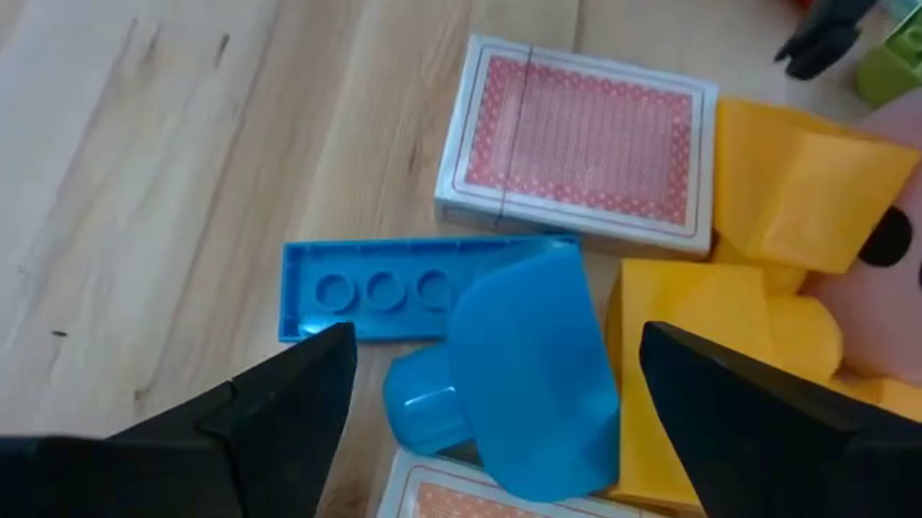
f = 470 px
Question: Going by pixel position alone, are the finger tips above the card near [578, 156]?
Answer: no

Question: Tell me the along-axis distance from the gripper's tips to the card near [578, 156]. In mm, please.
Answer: 64 mm

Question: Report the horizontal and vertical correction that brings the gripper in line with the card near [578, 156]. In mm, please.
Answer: right by 28 mm, up by 36 mm

